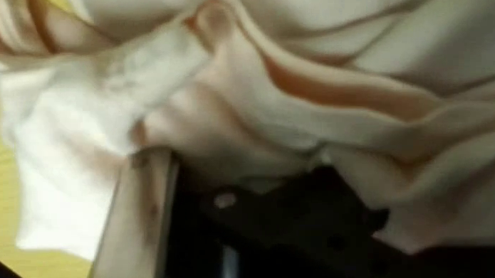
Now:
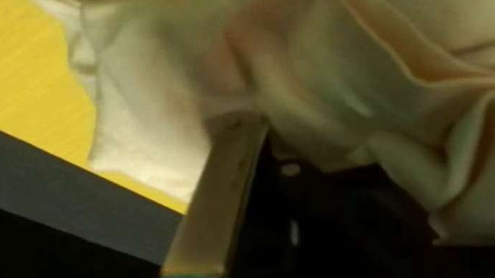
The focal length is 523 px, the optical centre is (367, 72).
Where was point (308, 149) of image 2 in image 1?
moved
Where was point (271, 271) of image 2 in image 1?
on the gripper
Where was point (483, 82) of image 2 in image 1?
moved
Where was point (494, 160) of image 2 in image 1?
on the gripper
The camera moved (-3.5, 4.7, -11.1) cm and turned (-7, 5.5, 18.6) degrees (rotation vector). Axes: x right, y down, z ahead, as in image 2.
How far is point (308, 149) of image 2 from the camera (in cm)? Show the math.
In image 1: it moved, so can't triangulate
Depth by eye ≈ 12.2 cm
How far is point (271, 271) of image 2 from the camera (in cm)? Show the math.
In image 1: it moves with the camera, so can't triangulate
Depth by eye ≈ 8.7 cm
